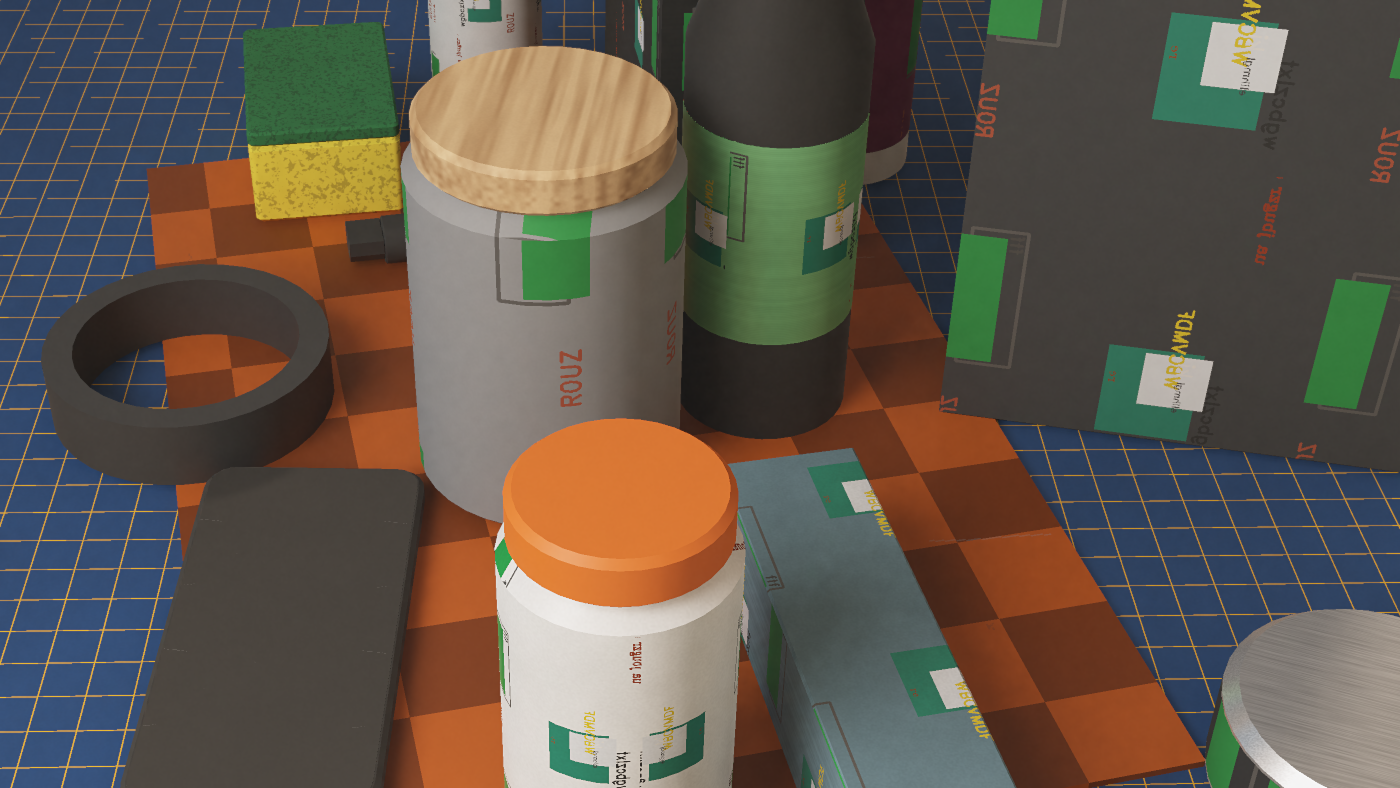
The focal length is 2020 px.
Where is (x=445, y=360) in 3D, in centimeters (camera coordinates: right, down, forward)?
(-7.8, -1.0, 62.0)

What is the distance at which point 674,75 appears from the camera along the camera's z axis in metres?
0.72

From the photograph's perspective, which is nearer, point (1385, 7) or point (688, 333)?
point (1385, 7)

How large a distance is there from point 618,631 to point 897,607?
12.6 cm

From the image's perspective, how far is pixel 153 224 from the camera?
2.602ft

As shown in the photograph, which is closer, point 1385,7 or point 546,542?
point 546,542

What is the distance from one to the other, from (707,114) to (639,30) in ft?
0.47

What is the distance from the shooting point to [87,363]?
70.4 centimetres

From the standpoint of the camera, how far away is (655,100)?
60.8cm

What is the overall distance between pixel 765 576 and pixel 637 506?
112mm

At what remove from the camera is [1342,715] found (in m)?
0.55

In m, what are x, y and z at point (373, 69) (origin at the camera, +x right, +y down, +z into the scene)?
(-0.132, -0.131, 0.816)

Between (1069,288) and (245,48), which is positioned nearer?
(1069,288)

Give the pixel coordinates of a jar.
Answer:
(540, 257)

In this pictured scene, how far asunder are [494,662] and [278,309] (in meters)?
0.18

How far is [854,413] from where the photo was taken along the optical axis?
0.71 meters

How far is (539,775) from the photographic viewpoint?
0.51 m

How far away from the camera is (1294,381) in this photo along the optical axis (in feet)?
2.22
